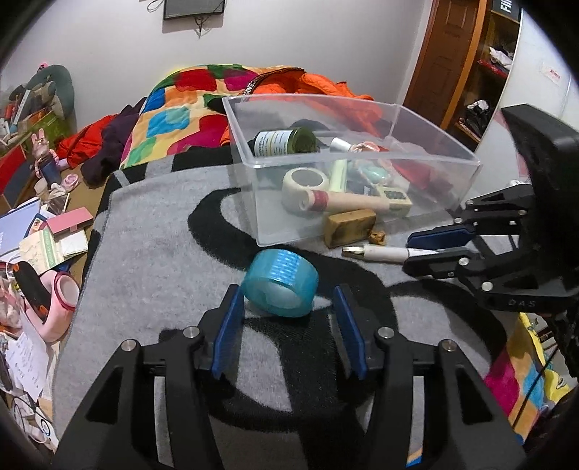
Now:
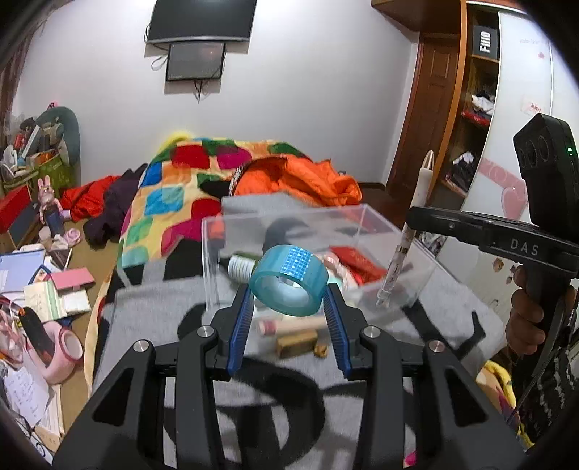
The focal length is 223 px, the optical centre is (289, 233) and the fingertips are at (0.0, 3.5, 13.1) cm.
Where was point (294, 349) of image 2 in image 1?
[348, 233]
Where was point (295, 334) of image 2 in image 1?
[349, 211]
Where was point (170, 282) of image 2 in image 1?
[179, 172]
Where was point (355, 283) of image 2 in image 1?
[400, 175]
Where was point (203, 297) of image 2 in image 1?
[223, 182]
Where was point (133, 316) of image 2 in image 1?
[131, 216]
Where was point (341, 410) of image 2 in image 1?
[414, 315]
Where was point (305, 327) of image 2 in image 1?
[361, 204]
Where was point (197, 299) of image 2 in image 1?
[214, 185]
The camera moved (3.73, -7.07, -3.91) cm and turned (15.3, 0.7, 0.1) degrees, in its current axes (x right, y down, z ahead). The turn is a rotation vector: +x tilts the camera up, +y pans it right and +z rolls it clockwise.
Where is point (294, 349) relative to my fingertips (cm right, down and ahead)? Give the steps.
In image 1: (348, 233)
Lens distortion: too large to triangulate
Depth by eye ≈ 19.4 cm
Right of the camera ≈ 0.5 cm
Down from the camera ≈ 11.2 cm
Offset = (right, down, depth) - fingertips = (0.5, 11.2, 19.4) - (0.0, 3.5, 13.1) = (0.5, 7.7, 6.3) cm
Between the fingers? no
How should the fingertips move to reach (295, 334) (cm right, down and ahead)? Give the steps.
In image 1: (349, 211)
Lens distortion: too large to triangulate
Depth by eye ≈ 19.8 cm
Right of the camera ≈ 0.5 cm
Down from the camera ≈ 9.7 cm
Offset = (right, down, depth) - fingertips = (0.5, 9.7, 19.8) - (0.0, 3.5, 13.1) = (0.5, 6.2, 6.7) cm
Between the fingers? no
